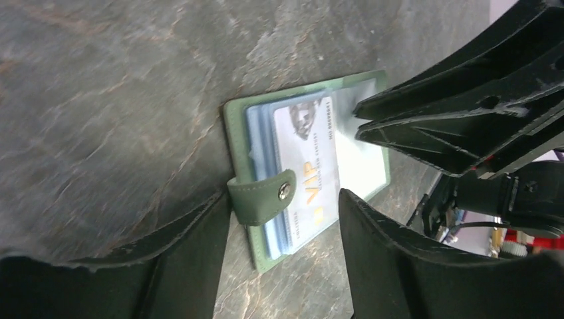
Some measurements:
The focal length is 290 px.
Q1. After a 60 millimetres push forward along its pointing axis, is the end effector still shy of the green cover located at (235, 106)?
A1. Nope

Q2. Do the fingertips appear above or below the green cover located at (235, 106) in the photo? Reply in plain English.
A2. The fingertips appear below the green cover located at (235, 106) in the photo.

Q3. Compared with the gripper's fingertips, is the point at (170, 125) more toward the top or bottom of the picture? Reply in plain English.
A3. The point at (170, 125) is closer to the top edge than the gripper's fingertips.

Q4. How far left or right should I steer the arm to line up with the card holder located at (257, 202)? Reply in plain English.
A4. The arm's lateral step to align the jaws with the card holder located at (257, 202) is 1.2 centimetres to the left.

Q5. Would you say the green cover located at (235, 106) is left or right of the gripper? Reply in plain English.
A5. To bring the tool in line with the green cover located at (235, 106), nudge it left.

